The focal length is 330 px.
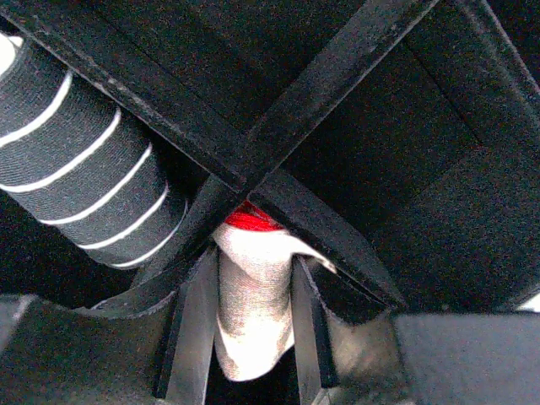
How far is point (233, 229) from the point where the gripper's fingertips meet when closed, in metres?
0.037

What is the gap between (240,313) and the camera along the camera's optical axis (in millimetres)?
127

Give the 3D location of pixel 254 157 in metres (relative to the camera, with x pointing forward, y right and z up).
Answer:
(0.111, -0.005, 0.016)

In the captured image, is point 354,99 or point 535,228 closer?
point 535,228

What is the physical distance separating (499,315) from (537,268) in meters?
0.095

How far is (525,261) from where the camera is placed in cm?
10.8

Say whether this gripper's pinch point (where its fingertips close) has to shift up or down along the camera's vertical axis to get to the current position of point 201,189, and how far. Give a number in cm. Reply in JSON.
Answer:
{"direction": "up", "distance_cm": 2.5}

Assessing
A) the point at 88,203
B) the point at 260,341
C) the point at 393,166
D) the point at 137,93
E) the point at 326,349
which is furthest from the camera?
the point at 393,166

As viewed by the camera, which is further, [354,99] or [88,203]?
[354,99]

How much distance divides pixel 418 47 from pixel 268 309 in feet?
0.376

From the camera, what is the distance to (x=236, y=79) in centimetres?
13.5

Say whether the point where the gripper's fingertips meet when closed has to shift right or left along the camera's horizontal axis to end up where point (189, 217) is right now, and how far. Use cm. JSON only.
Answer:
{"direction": "left", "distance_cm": 2.7}

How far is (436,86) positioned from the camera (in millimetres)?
140

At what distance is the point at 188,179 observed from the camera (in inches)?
5.99

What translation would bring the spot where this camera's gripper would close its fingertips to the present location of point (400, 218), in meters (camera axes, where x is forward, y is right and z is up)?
(0.016, 0.072, 0.011)

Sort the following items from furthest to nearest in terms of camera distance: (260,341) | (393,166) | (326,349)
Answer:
1. (393,166)
2. (260,341)
3. (326,349)

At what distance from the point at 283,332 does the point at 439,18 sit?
12.2 cm

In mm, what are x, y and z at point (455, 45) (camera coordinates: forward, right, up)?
(100, 57, 49)

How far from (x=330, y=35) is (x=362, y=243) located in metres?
0.092

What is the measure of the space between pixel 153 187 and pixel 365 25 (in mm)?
91

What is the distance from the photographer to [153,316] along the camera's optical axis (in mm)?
64

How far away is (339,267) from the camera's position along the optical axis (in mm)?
120

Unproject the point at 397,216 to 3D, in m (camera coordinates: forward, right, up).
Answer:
(0.167, 0.065, -0.006)

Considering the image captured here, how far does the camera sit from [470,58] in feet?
0.325

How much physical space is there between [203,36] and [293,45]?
35 millimetres

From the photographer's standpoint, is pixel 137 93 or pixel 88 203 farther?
pixel 88 203

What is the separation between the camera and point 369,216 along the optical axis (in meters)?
0.168
